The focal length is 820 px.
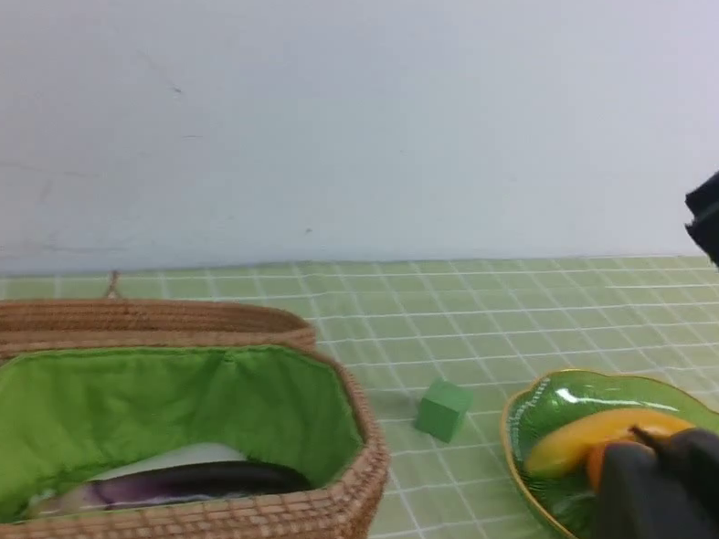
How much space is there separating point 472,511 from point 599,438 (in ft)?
0.397

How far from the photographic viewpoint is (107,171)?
75.6 cm

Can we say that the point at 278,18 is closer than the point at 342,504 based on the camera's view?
No

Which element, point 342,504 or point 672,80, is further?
point 672,80

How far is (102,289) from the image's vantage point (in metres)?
0.788

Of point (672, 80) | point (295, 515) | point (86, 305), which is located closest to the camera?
point (295, 515)

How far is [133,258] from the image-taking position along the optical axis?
2.680 feet

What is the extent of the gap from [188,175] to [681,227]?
0.645 metres

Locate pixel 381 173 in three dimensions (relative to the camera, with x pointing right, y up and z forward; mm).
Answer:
(23, 100, 859)

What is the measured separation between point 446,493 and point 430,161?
38.1 centimetres

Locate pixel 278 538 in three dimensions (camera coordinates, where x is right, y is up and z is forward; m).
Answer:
(-0.042, -0.138, 0.420)

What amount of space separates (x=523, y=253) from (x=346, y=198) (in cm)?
24.9

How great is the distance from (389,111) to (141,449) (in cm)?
42.7

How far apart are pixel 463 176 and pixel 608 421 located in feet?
1.086

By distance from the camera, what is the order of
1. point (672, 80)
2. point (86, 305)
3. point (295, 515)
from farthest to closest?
point (672, 80), point (86, 305), point (295, 515)

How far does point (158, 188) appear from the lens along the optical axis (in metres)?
0.784

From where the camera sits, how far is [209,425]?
55.4cm

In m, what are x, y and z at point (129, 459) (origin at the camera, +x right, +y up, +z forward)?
(-0.154, -0.128, 0.548)

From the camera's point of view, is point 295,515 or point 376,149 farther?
point 376,149

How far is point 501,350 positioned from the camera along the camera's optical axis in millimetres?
811

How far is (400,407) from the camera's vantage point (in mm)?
699

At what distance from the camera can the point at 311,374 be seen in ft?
1.718

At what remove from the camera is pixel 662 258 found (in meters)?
1.088
